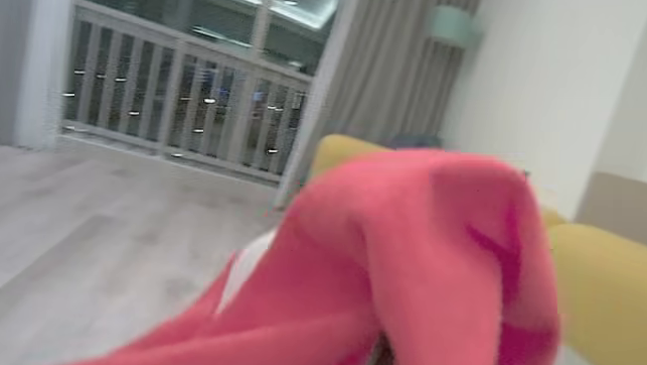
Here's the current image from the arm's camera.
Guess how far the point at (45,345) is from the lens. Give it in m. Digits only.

1.42

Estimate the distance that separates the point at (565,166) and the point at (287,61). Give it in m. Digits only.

2.48

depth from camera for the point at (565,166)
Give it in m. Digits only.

2.06

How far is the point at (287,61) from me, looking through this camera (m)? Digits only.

3.99

